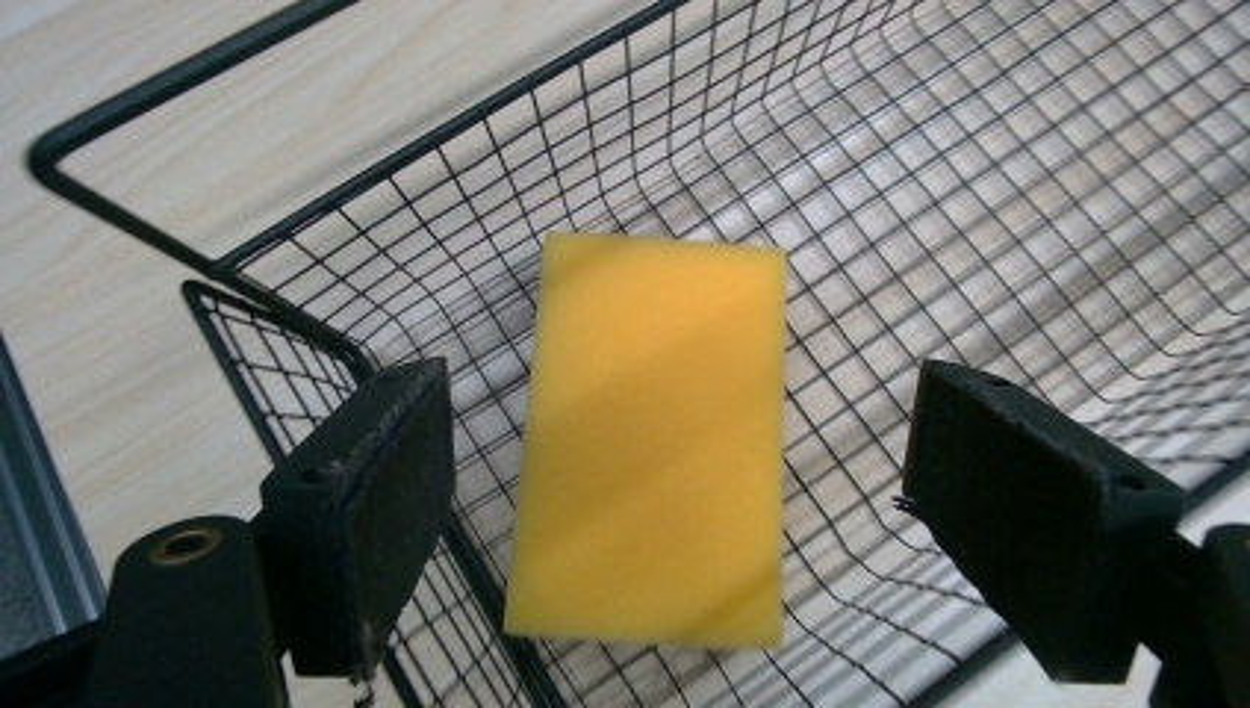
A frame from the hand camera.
Question: Give me the depth of the sponge located at (650, 441). Tell me briefly.
Answer: About 0.17 m from the camera.

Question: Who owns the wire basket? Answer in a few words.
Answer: Can't tell from the photo.

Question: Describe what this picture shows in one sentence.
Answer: A yellow rectangular sponge-like block lies in a black wire mesh basket on a pale wood-grain surface, with two dark gripper jaws on either side of it.

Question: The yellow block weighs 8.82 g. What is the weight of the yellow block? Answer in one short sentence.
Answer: The yellow block weighs 8.82 g.

Question: Does the sponge located at (650, 441) stretch wider than 0.03 m?
Answer: Yes.

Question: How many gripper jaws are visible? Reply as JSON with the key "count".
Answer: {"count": 2}

Question: I'd like the real length of the sponge located at (650, 441), please. Tell me briefly.
Answer: 0.11 m or so.

